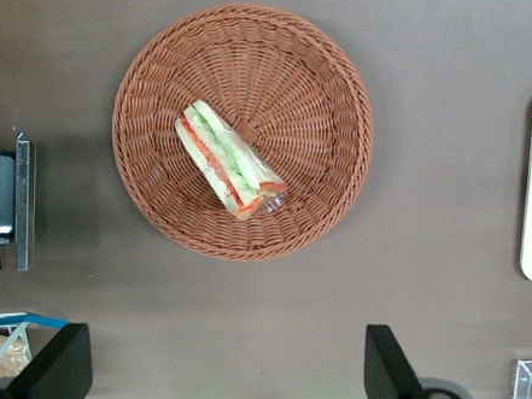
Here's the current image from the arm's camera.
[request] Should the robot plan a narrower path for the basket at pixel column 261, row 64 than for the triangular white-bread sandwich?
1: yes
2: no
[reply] 2
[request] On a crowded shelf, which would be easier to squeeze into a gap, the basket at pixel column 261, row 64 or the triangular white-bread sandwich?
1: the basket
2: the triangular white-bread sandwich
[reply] 2
